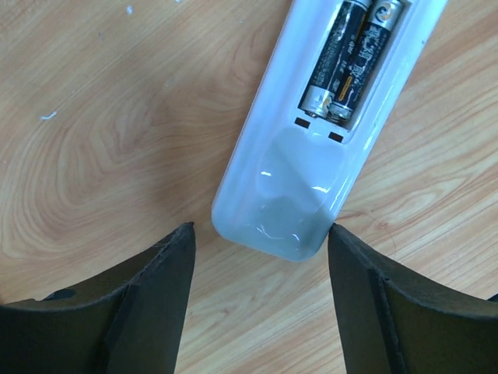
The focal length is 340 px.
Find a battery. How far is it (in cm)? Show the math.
Position in the image: (325, 78)
Edge pixels: (322, 50), (349, 61)
Apparent size = sqrt((349 - 322)^2 + (61 - 50)^2) = 29 px
Physical size: about 1.0 cm
Depth = focal length * physical size / apparent size = 340 * 1.0 / 29 = 11.7 cm
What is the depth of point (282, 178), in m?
0.128
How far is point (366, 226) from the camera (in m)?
0.159
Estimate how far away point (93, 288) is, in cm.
7.7
